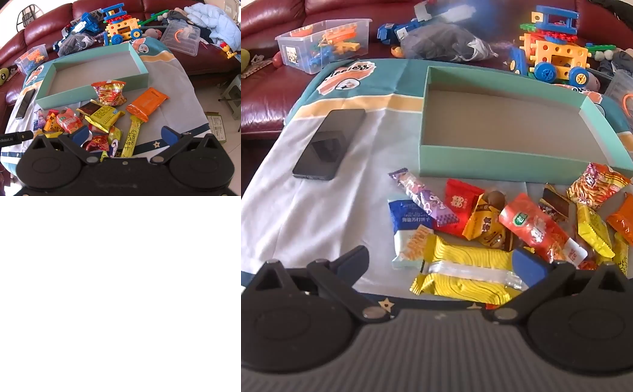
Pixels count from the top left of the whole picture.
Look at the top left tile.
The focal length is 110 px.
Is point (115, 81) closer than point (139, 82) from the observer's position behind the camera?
Yes

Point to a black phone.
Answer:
(25, 104)

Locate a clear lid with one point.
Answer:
[182,37]

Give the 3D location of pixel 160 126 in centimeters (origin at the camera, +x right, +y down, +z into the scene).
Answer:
(8.8, 6.7, 26.1)

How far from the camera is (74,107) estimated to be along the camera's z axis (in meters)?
0.33

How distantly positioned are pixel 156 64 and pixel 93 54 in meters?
0.28

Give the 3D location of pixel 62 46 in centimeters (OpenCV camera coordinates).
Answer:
(-43.3, -37.5, 63.3)

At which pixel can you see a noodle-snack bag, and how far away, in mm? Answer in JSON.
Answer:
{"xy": [111, 92], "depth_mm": 275}

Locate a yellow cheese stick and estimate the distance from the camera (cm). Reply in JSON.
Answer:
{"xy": [131, 140], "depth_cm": 23.0}

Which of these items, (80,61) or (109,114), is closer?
(109,114)

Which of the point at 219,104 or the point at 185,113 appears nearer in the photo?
the point at 185,113

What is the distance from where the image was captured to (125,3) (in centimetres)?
78.1

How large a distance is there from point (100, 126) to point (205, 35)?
1.10 m

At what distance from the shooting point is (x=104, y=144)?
22.2cm

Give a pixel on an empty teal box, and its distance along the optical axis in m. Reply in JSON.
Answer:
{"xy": [91, 96], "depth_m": 0.333}

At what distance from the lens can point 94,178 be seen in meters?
0.04

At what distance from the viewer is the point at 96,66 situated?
0.45 m

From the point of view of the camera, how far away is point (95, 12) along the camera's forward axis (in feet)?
2.37

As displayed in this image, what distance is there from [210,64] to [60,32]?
139.7 cm

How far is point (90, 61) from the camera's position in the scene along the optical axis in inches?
18.87

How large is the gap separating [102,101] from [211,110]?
0.99 metres

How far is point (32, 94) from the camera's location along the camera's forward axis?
0.39 meters

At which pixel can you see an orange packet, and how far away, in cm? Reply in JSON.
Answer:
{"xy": [148, 101], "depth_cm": 29.0}
